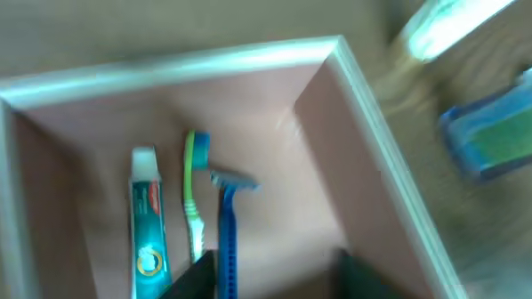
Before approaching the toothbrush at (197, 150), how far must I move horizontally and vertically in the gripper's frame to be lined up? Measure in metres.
Left 0.056 m, down 0.021 m.
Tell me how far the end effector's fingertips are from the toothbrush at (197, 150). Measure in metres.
Approx. 0.149 m.
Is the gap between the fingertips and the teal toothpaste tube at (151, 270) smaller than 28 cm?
Yes.
